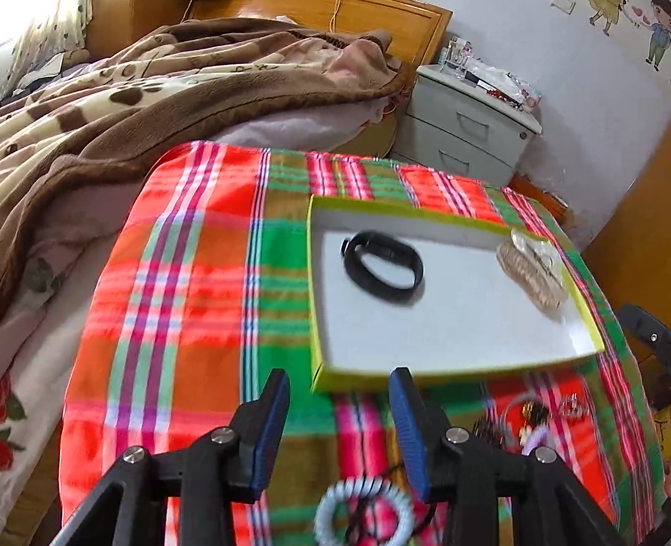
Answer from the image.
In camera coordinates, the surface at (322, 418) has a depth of 6.3 in.
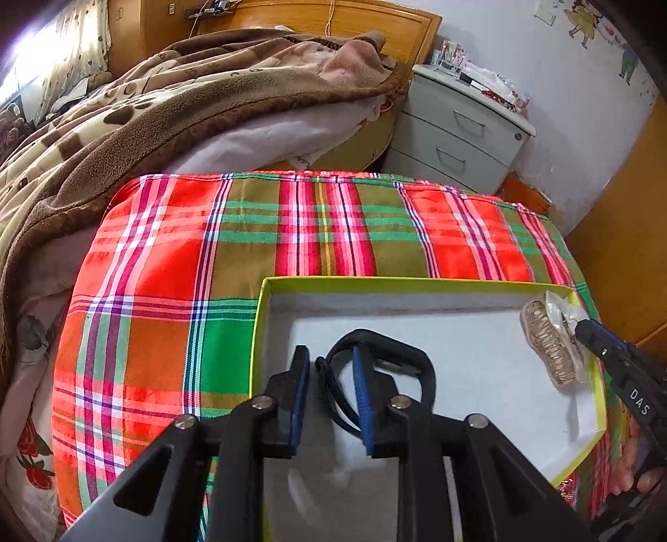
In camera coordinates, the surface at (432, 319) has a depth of 6.2 in.
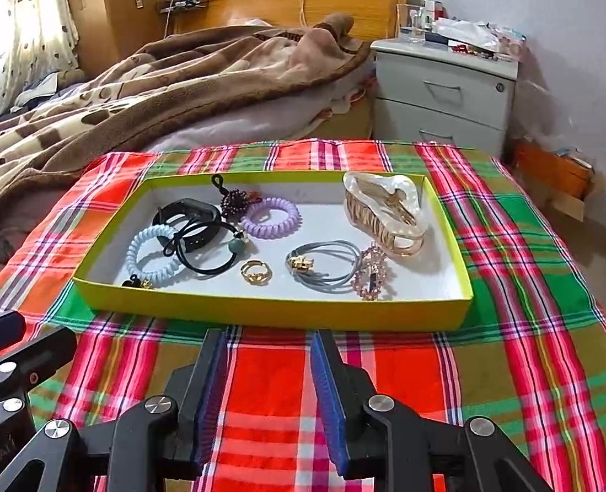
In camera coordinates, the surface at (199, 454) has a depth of 2.5 in.
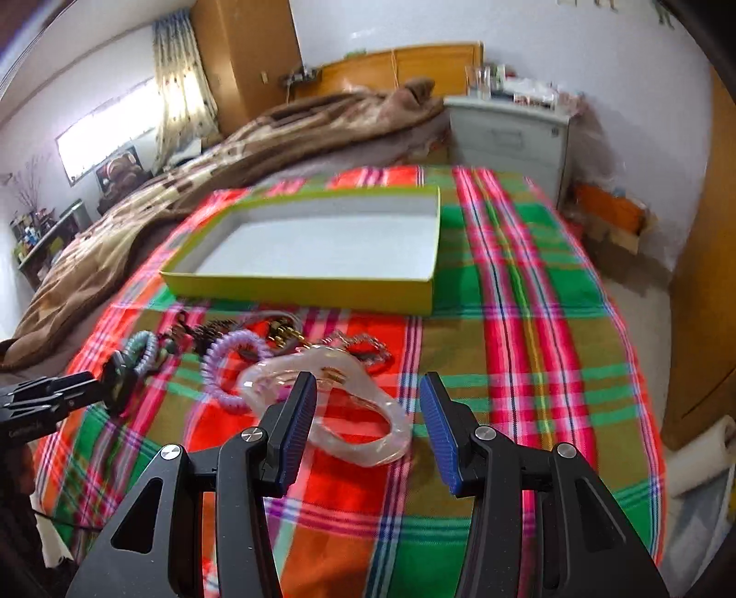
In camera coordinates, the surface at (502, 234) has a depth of 9.6 in.
